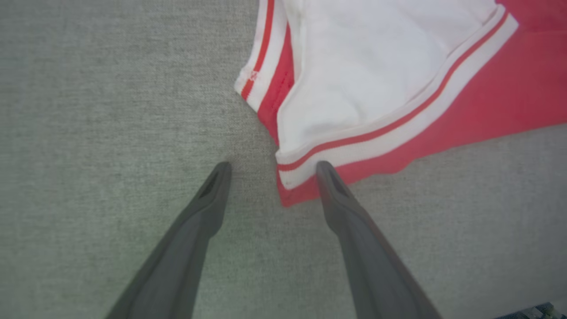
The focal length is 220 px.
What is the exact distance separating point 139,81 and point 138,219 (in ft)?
0.228

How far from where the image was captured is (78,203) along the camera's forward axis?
101 millimetres

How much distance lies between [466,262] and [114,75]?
0.740 ft

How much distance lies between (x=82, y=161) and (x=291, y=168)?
10.3cm

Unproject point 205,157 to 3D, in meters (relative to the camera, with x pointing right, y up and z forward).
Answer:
(-0.039, -0.003, 0.109)

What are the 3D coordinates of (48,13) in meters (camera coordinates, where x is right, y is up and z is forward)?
(-0.130, 0.077, 0.110)

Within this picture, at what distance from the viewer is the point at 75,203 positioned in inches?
3.97

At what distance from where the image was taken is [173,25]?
0.377ft

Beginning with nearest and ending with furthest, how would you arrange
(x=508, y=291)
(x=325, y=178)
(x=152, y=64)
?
(x=325, y=178)
(x=152, y=64)
(x=508, y=291)

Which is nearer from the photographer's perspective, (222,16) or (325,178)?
(325,178)

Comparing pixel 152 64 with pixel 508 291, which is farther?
pixel 508 291

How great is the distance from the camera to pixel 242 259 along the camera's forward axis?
4.29 inches

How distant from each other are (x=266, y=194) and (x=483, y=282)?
148 mm

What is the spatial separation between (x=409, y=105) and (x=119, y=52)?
155 mm

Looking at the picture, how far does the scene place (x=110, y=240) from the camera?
102mm

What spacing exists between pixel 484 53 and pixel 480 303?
0.508 feet

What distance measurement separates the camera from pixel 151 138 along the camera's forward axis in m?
0.107

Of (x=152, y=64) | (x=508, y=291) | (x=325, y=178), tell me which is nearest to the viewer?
(x=325, y=178)

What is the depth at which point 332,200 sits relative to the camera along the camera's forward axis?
0.263 ft

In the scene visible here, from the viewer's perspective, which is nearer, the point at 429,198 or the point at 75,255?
the point at 75,255

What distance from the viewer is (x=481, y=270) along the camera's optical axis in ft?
0.417

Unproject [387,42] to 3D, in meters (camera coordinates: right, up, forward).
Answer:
(0.056, 0.058, 0.114)

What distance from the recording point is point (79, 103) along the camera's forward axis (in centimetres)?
10.5
